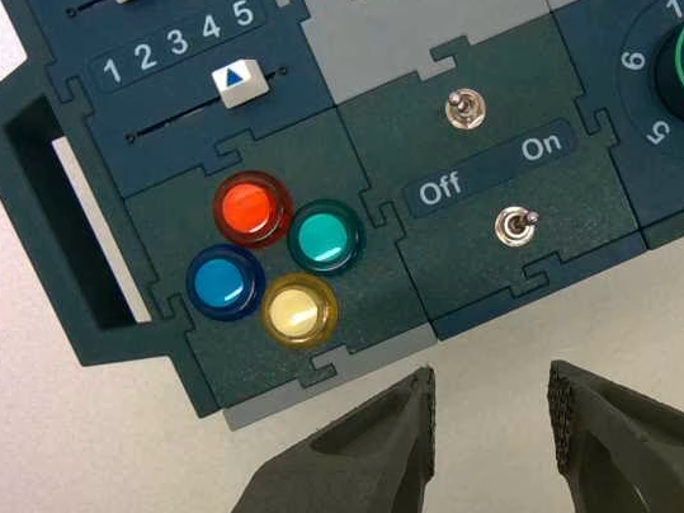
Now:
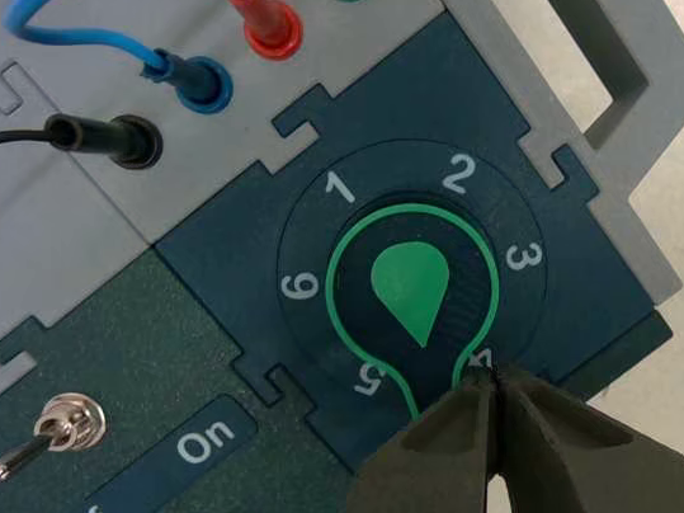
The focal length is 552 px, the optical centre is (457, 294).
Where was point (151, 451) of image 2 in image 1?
[505, 143]
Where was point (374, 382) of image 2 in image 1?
[660, 136]
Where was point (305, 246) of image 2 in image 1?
[644, 36]
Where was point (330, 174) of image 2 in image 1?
out of view
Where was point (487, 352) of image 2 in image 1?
out of view
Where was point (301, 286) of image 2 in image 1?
[634, 61]
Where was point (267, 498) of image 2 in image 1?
[567, 197]
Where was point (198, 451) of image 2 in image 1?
[534, 152]
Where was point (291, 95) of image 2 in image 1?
out of view
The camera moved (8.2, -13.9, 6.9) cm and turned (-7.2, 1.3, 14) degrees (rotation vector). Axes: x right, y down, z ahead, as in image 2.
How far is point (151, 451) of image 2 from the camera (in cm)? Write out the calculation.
Same point in image 1: (505, 143)
Lens distortion: small
Corrected for the turn = (505, 143) rotated by (7.2, -1.3, -14) degrees = (446, 60)
Shift in y = 60 − 451 = -391 px
Pixels from centre = 60 − 294 = -234 px
Depth = (focal length × move down − pixels from centre × move ahead) ÷ shift = (552 × (-13.9) − (-234) × 6.9) ÷ (-391) = (-7672.8 − (-1614.6)) ÷ (-391) = -6058.2 ÷ (-391) = 15.5 cm
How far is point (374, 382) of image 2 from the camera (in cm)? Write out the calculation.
Same point in image 1: (660, 136)
Lens distortion: small
Corrected for the turn = (660, 136) rotated by (7.2, -1.3, -14) degrees = (601, 14)
Shift in y = 14 − 382 = -368 px
Pixels from centre = 14 − 294 = -280 px
Depth = (focal length × move down − pixels from centre × move ahead) ÷ shift = (552 × (-13.9) − (-280) × 6.9) ÷ (-368) = (-7672.8 − (-1932)) ÷ (-368) = -5740.8 ÷ (-368) = 15.6 cm
